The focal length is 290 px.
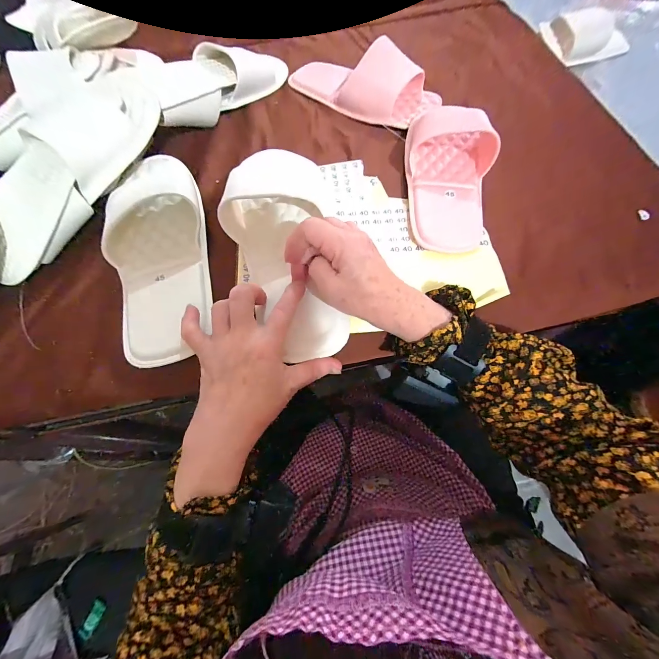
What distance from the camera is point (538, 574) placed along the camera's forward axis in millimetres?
211

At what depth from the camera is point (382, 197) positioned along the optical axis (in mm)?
357

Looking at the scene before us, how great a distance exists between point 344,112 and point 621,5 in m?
0.84

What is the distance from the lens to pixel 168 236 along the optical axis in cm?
34.0

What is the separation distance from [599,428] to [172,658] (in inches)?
14.30

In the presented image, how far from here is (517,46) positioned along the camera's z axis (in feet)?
1.56

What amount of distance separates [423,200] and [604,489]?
0.30m

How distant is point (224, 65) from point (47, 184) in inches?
11.60

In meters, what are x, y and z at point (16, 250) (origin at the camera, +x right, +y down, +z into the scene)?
(-0.340, -0.086, 0.320)

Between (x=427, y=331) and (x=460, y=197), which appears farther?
(x=460, y=197)

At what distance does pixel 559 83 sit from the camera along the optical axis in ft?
1.39

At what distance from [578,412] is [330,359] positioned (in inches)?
8.14

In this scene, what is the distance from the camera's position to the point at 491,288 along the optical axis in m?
0.30

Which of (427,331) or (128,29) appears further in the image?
(128,29)

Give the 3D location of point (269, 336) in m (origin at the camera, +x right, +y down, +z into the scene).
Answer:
(-0.051, 0.006, 0.251)

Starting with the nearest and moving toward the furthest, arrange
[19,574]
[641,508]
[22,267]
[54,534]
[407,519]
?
1. [641,508]
2. [407,519]
3. [22,267]
4. [19,574]
5. [54,534]

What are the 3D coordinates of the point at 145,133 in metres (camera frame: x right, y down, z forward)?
(-0.210, -0.224, 0.336)

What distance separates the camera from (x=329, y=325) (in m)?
0.28

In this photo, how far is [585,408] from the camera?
0.777ft

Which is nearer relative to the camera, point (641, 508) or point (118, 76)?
point (641, 508)

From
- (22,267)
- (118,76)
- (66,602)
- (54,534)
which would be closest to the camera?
(22,267)

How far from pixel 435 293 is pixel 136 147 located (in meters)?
0.37

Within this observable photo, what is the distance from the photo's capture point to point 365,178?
371 mm
